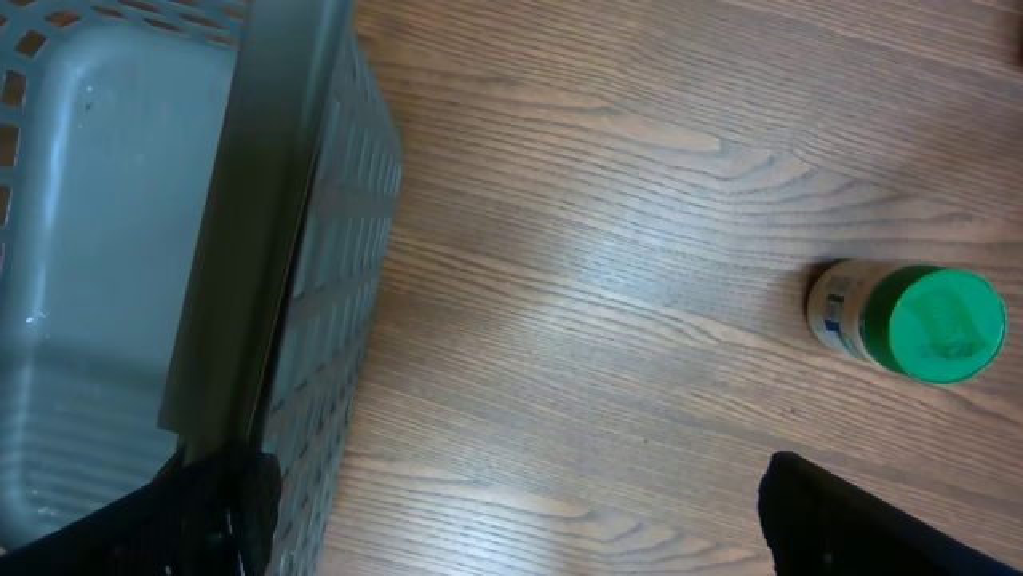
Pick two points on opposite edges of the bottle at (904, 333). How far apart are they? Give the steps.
Physical size ≈ 6.3 cm
Edges: (899, 373), (914, 264)
Size in the image = √((914 - 899)² + (373 - 264)²) = 110 px
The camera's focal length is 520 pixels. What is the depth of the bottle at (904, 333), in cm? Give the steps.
Depth = focal length × physical size / size in the image = 520 × 6.3 / 110 = 29.8 cm
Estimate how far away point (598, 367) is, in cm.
37.8
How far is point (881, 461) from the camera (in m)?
0.387
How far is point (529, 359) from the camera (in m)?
0.377
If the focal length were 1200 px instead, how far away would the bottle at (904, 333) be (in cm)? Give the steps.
Depth = focal length × physical size / size in the image = 1200 × 6.3 / 110 = 68.7 cm
